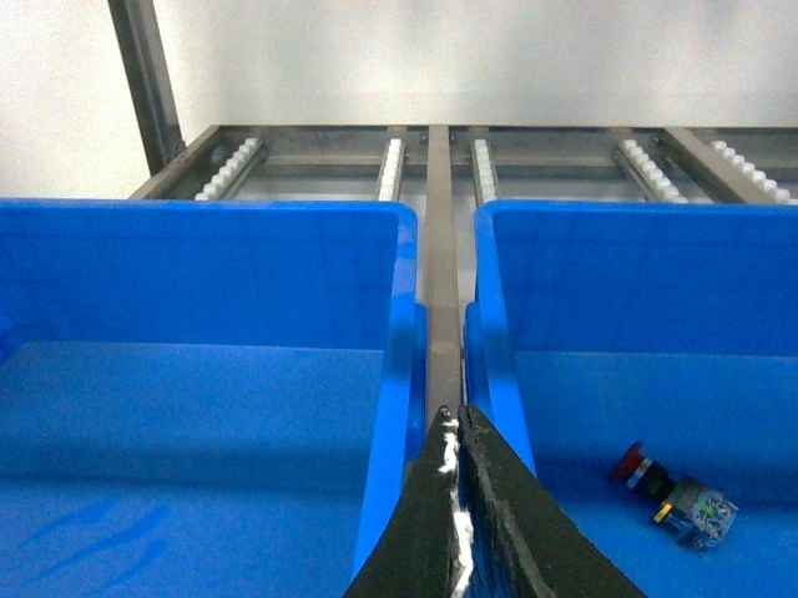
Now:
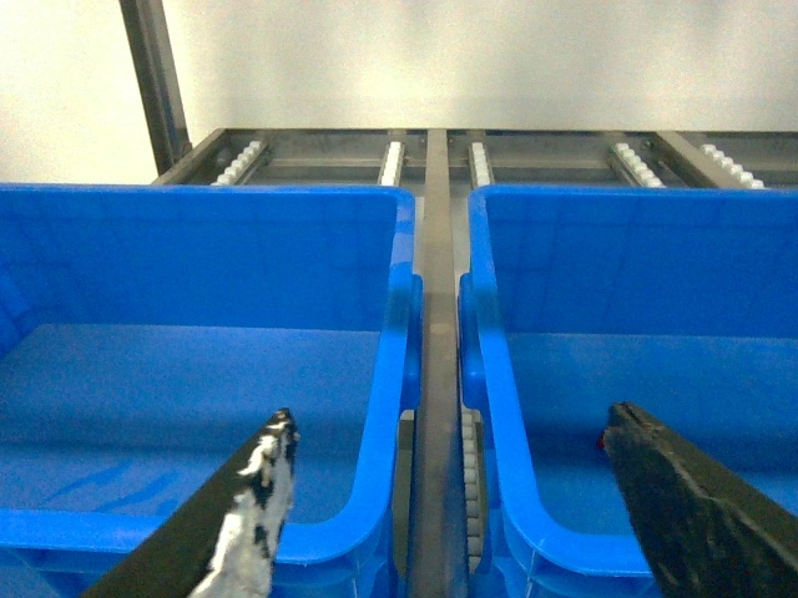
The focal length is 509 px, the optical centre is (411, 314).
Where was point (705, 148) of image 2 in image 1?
[715, 145]
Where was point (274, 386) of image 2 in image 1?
[270, 411]
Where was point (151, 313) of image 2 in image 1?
[140, 331]
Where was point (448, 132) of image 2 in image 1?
[450, 129]
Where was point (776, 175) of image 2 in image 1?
[788, 172]
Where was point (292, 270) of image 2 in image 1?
[287, 289]
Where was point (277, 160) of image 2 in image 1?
[273, 157]
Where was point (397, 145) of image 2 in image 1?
[397, 142]
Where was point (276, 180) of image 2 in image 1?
[272, 178]
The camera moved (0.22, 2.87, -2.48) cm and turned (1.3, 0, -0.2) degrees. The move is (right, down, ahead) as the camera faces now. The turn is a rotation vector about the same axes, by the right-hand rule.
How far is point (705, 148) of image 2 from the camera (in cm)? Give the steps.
Same point in image 1: (715, 145)
Lens distortion: small
Without the rotation = (715, 145) rotated by (-1.3, 0, 0.2) degrees = (713, 159)
Shift in y = 159 - 148 = 11 px
Pixels from centre = 159 - 314 = -155 px
Depth = (focal length × move down - pixels from centre × move ahead) / shift = (509 × 2.87 - (-155) × (-2.48)) / 11 = (1460.83 - 384.4) / 11 = 1076.43 / 11 = 97.9 cm
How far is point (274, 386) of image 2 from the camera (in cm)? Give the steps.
Same point in image 1: (270, 411)
Lens distortion: small
Without the rotation = (270, 411) rotated by (-1.3, 0, 0.2) degrees = (269, 423)
Shift in y = 423 - 386 = 37 px
Pixels from centre = 423 - 314 = 109 px
Depth = (focal length × move down - pixels from centre × move ahead) / shift = (509 × 2.87 - 109 × (-2.48)) / 37 = (1460.83 - (-270.32)) / 37 = 1731.15 / 37 = 46.8 cm
